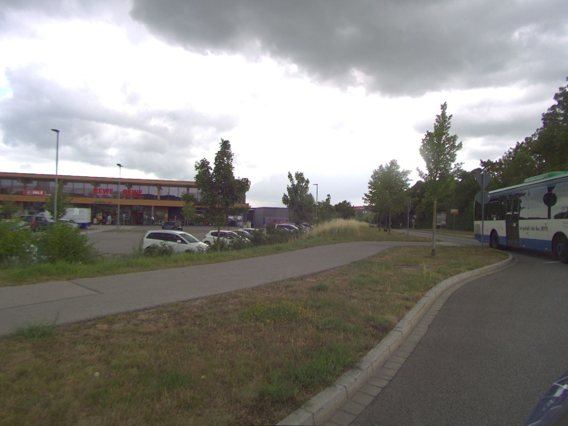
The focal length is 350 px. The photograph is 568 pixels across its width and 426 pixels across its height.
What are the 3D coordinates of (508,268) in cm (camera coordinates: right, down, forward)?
(641, 153, 1010)

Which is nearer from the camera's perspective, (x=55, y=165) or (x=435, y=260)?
(x=435, y=260)

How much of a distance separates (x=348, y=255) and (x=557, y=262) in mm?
6783

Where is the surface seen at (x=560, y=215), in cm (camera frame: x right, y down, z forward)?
(979, 9, 1254)

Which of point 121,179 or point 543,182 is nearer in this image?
point 543,182

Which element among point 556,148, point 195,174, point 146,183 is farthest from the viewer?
point 146,183

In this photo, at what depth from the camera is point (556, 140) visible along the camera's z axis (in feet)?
105

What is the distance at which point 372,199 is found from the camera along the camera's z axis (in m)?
35.6

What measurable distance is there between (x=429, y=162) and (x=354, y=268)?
5.65 metres

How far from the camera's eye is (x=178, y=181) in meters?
66.2

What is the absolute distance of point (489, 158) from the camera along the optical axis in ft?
198

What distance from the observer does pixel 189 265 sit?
9.47 meters

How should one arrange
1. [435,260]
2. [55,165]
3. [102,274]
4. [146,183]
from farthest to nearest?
[146,183]
[55,165]
[435,260]
[102,274]

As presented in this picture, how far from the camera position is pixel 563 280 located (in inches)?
318

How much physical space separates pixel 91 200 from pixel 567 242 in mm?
61093

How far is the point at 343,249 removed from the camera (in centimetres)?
1419

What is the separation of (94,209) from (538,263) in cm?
6450

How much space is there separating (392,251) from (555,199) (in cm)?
788

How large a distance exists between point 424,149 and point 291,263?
6300 mm

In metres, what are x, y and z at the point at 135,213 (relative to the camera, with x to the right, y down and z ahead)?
(-29.72, 0.17, 70.52)

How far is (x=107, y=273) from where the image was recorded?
786 cm

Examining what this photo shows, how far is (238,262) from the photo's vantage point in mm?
9924
